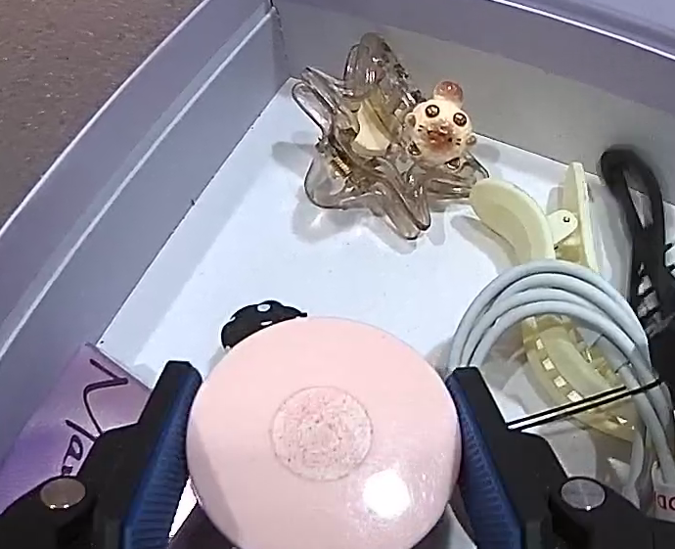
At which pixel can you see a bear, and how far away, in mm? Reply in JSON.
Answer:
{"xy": [441, 127], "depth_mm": 154}

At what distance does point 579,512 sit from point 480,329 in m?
0.063

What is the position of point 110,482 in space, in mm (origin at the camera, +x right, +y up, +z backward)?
(-34, -32, -82)

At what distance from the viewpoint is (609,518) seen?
0.239 ft

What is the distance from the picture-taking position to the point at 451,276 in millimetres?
167

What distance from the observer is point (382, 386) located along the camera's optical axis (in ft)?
0.355

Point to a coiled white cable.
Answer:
(555, 335)

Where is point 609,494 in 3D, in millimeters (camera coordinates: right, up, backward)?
(40, -33, -78)

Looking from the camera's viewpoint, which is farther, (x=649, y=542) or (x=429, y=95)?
(x=429, y=95)

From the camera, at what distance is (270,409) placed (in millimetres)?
104

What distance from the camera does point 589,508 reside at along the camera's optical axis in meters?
0.075

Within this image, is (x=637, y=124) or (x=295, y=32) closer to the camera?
(x=637, y=124)

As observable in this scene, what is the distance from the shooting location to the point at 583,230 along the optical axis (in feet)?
0.491

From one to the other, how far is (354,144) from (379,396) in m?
0.082

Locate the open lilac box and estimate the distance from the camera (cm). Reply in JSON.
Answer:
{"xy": [85, 247], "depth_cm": 14.4}

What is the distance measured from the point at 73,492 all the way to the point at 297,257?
10.7 centimetres

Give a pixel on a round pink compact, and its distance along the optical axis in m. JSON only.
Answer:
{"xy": [320, 433], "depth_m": 0.103}

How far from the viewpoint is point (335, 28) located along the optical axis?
0.581ft

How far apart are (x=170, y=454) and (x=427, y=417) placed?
4.5 cm

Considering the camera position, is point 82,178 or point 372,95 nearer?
point 82,178

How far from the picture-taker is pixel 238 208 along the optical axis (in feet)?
0.601
